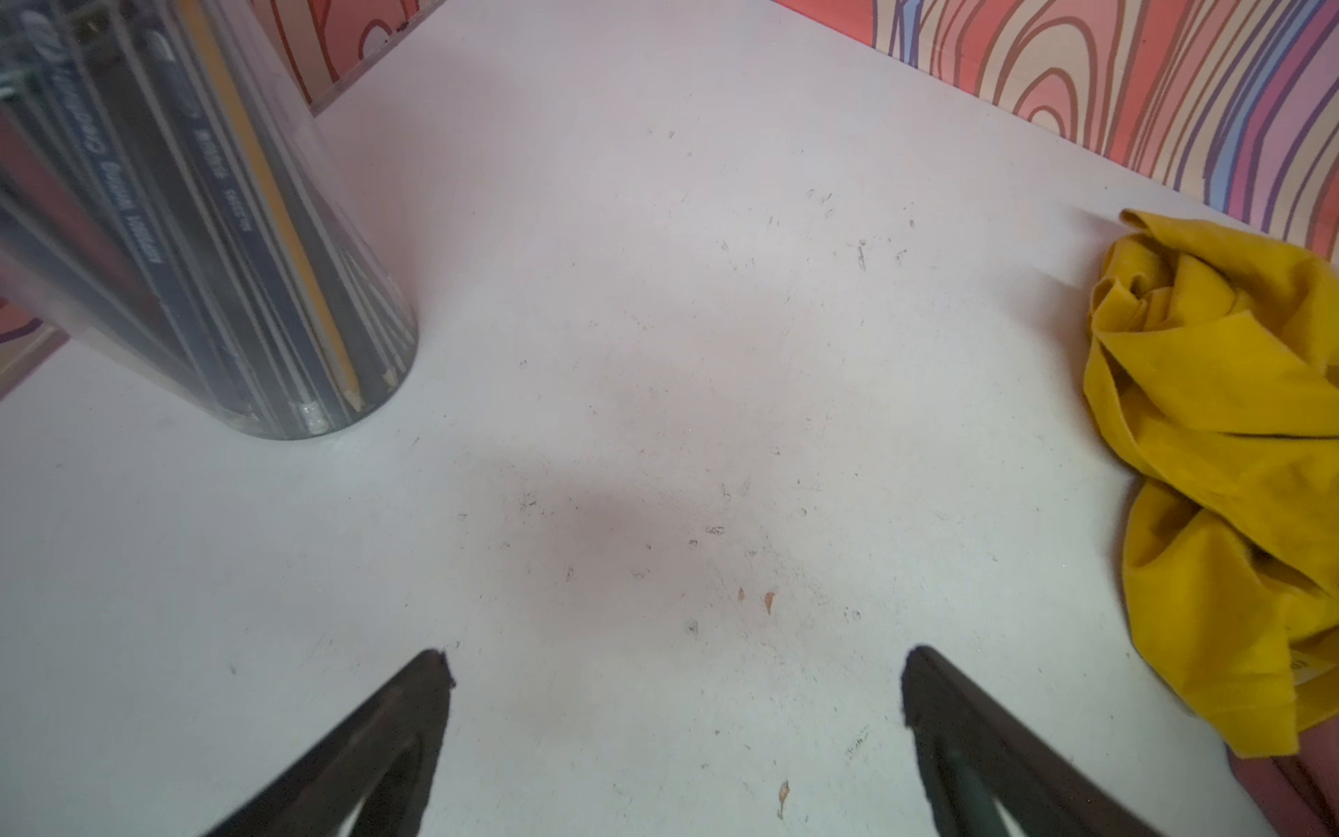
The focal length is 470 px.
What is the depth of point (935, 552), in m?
0.221
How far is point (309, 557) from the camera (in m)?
0.176
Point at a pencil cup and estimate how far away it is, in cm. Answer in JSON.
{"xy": [183, 242], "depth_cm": 11.6}
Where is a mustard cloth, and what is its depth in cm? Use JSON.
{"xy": [1211, 376], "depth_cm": 20.2}
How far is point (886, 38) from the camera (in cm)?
39.9
